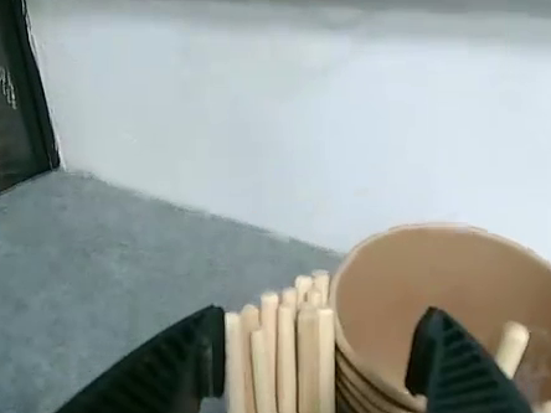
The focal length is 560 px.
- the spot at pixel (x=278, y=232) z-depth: 549 millimeters
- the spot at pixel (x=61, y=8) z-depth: 586 millimeters
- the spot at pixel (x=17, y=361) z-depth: 377 millimeters
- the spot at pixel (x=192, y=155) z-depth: 573 millimeters
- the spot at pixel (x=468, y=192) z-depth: 427 millimeters
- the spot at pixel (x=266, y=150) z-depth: 517 millimeters
